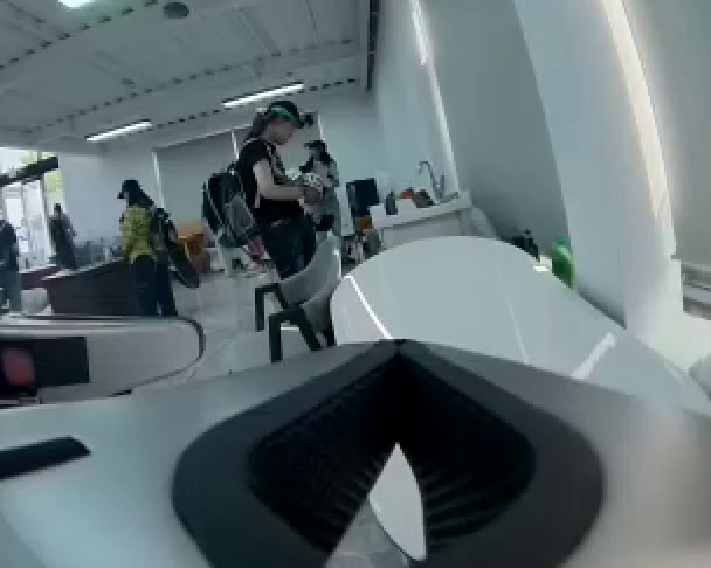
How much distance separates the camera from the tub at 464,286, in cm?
131.7
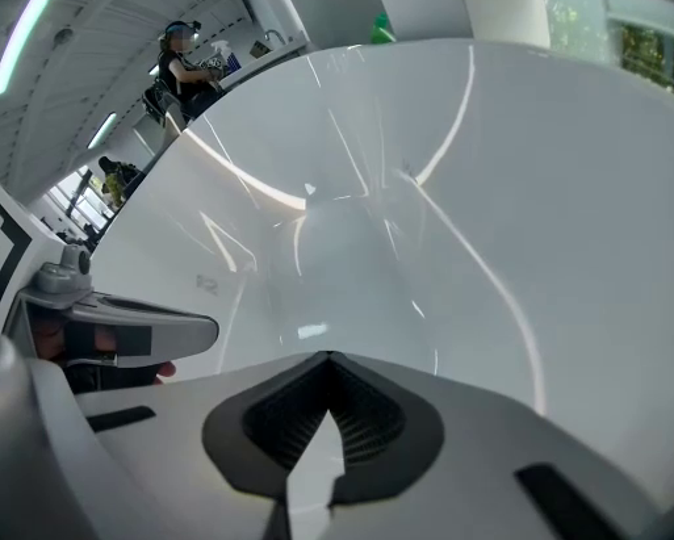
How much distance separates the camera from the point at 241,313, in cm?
45.7
